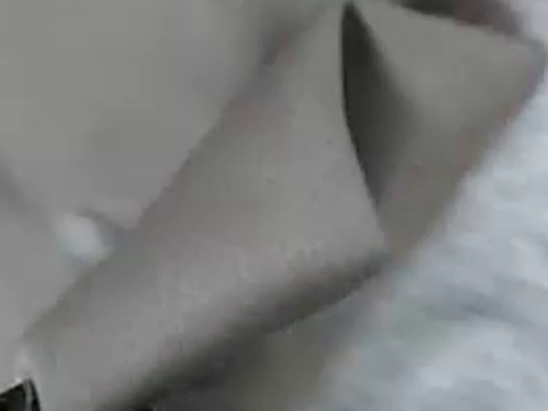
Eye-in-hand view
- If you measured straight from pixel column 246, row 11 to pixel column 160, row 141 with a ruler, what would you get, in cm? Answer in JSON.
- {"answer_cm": 2.3}
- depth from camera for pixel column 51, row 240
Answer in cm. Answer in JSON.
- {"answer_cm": 14.6}
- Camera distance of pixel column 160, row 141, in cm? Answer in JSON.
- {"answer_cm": 14.6}
